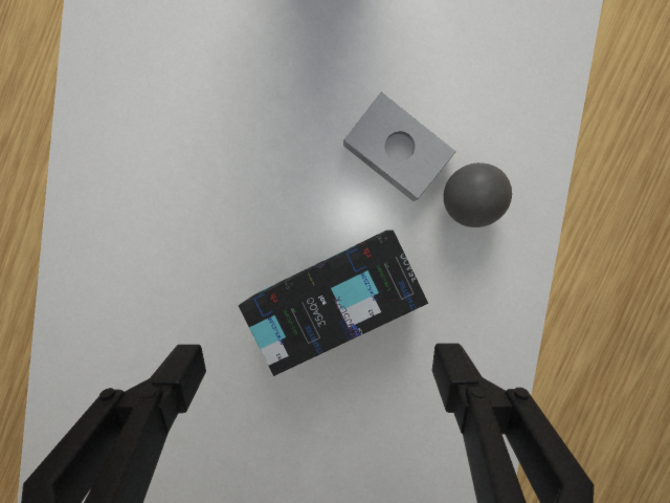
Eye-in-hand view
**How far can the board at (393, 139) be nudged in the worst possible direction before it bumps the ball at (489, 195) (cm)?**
0.7cm

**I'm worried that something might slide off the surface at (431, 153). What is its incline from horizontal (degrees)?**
0°

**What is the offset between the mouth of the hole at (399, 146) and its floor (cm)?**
0.6cm

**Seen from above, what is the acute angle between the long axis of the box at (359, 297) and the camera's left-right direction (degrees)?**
26°

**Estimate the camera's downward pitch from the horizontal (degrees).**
86°

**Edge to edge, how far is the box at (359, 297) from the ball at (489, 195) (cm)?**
3.8cm

